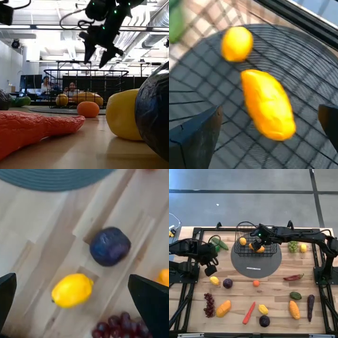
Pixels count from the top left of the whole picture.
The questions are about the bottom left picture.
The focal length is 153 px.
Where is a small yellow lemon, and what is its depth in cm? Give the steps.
Location: (71, 290)
Endpoints: (58, 305), (87, 277)
Size in the image = √((87 - 58)² + (305 - 277)²) = 40 px
Physical size ≈ 6.3 cm
Distance from the camera = focal length × physical size / size in the image = 153 × 6.3 / 40 = 24.1 cm
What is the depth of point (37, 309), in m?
0.26
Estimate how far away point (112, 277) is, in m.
0.28
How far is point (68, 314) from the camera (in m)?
0.27
